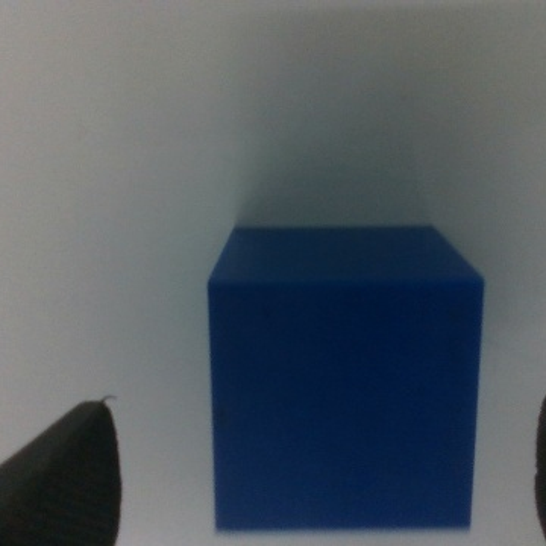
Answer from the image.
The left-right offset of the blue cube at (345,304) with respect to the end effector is 0.5 cm right.
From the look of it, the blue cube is 14.0 cm from the camera.
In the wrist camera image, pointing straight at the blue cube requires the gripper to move up.
